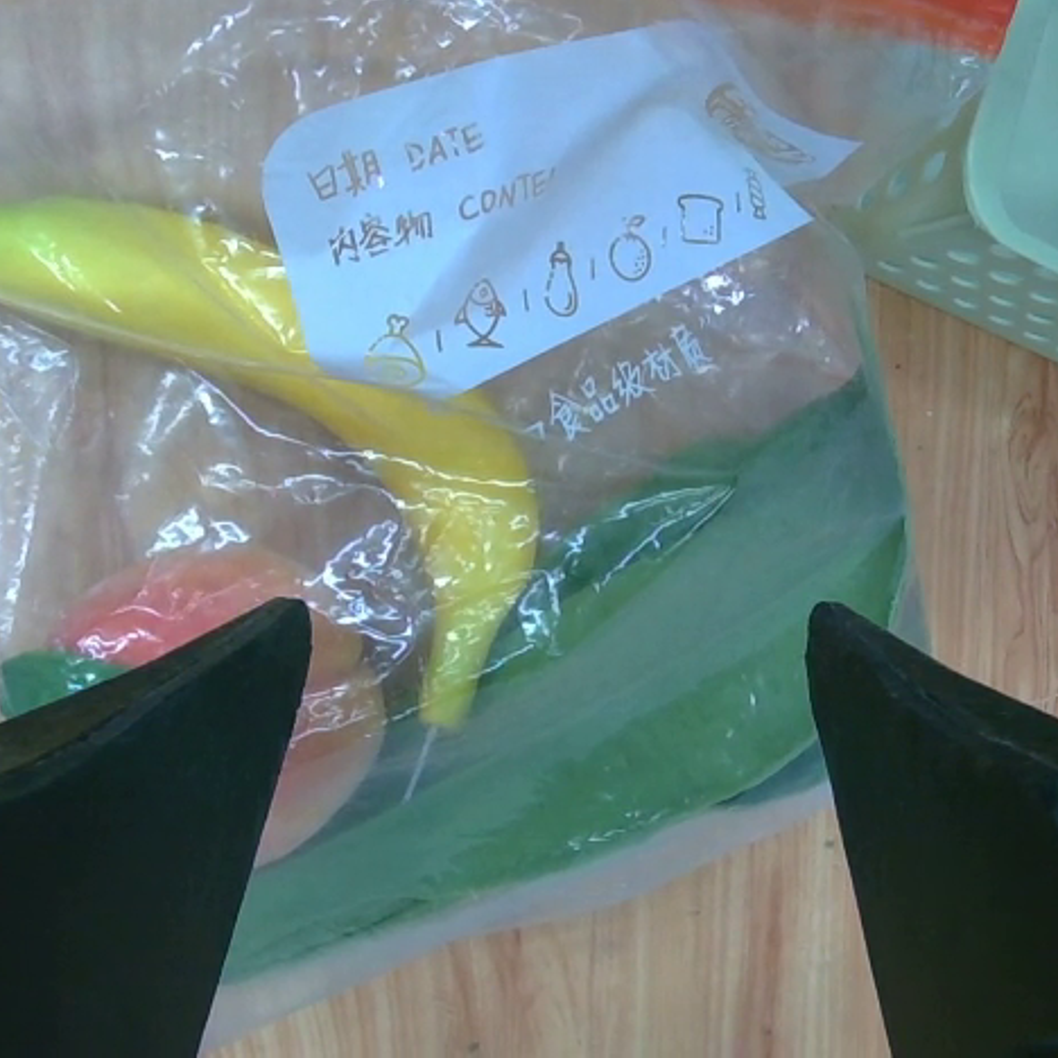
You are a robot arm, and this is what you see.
Operator: How far should the jaws open to grab the white label at (471, 215) in cm?
Robot: 4.8 cm
Operator: Which is closer to where the photo was taken from, the bag at (421, 306) or the yellow banana at (154, 279)?
Robot: The bag
Operator: Need depth of the white label at (471, 215) from the camera. Use cm.
Robot: 14.9 cm
